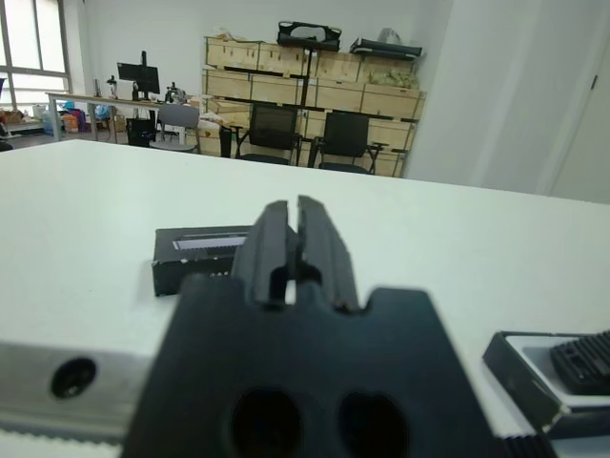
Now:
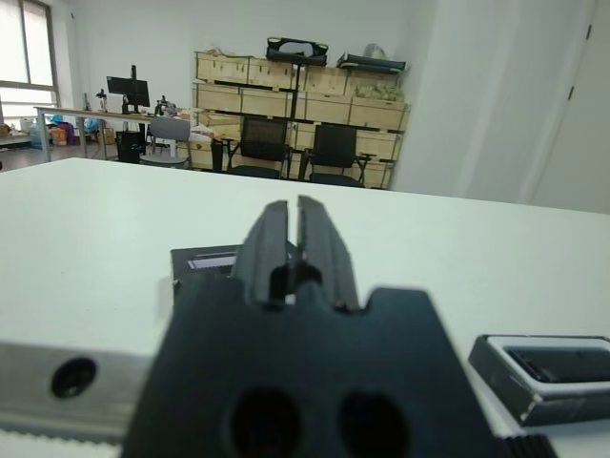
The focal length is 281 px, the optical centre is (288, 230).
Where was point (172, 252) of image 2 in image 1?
[157, 232]
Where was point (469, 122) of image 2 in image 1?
[487, 111]
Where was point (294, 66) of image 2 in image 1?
[306, 51]
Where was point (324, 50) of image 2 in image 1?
[337, 34]
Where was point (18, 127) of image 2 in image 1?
[31, 113]
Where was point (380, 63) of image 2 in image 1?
[395, 48]
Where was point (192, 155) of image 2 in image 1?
[200, 142]
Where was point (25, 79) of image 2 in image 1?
[37, 65]
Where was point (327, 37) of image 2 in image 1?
[340, 21]
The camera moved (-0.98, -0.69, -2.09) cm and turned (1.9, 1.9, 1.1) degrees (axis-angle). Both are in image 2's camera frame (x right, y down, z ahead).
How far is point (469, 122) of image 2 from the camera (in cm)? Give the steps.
Same point in image 1: (487, 111)
Lens distortion: small
Without the rotation = (487, 111) rotated by (-1.9, -1.9, -1.1) degrees = (469, 121)
Disparity in y = 121 - 122 = -1 px, too small to triangulate
Depth ≈ 224.0 cm
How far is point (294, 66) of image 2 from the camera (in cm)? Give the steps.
Same point in image 1: (306, 51)
Lens distortion: small
Without the rotation = (306, 51) rotated by (-1.9, -1.9, -1.1) degrees = (293, 64)
Disparity in y = 64 - 66 = -2 px, too small to triangulate
Depth ≈ 244.4 cm
